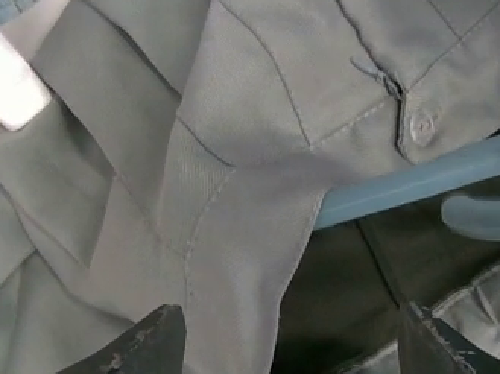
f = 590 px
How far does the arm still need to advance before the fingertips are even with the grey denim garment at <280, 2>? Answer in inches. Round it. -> Roughly 6 in ahead of the tips.
